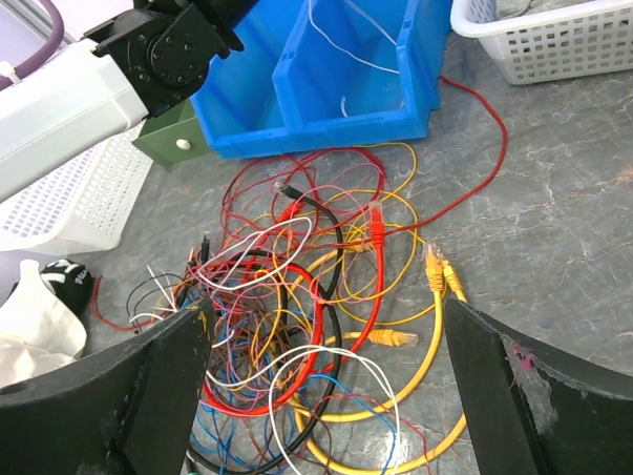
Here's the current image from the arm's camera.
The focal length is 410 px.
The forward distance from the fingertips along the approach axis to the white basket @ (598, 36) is 28 cm.
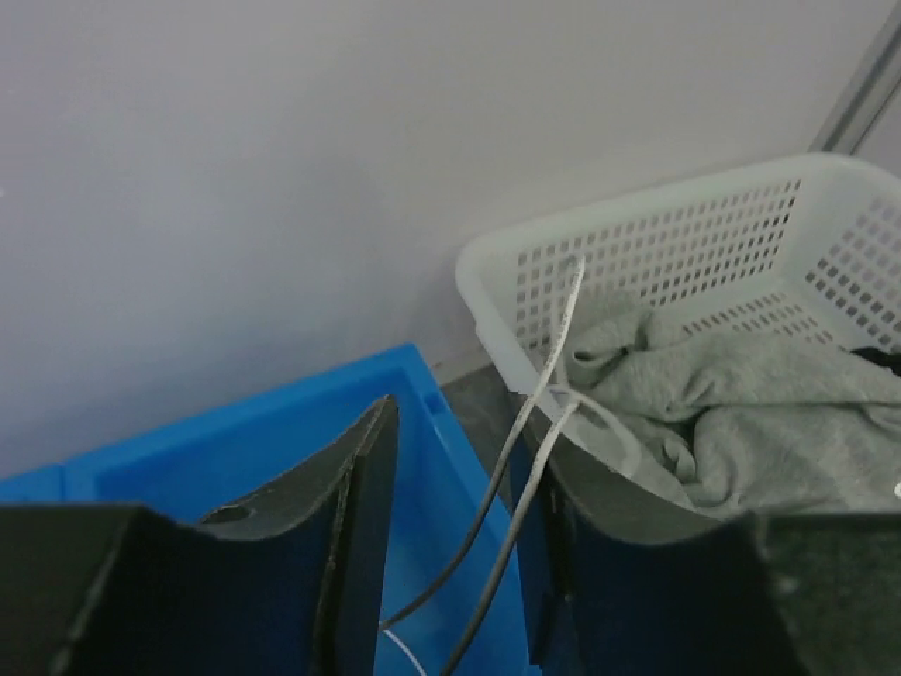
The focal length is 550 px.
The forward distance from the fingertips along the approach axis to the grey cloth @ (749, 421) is 7 cm.
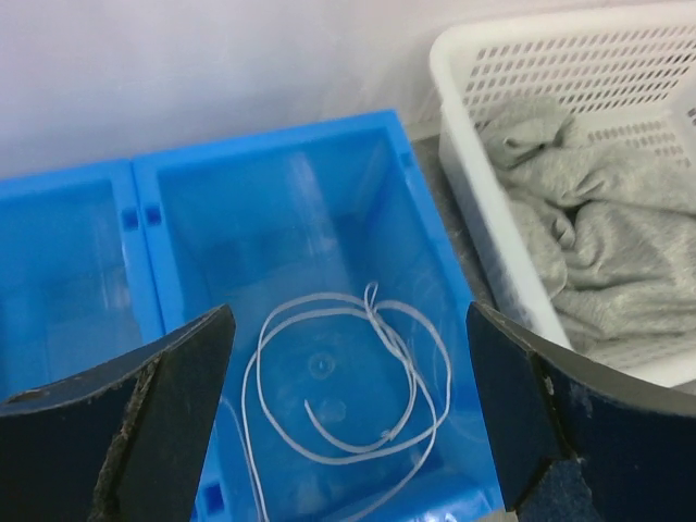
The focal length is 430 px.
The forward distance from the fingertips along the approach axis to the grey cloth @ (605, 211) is 14 cm.
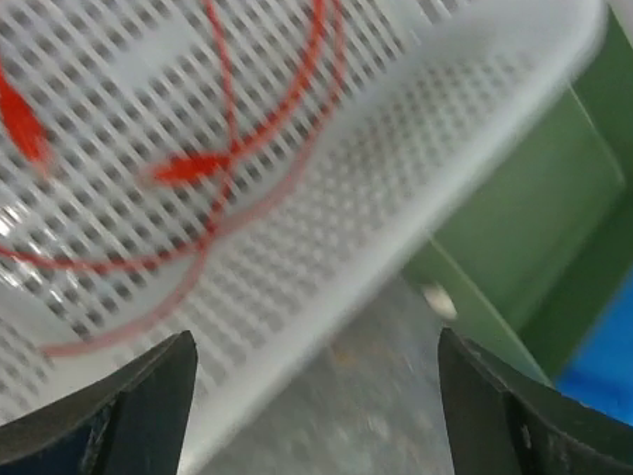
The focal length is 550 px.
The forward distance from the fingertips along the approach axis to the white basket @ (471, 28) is 22 cm.
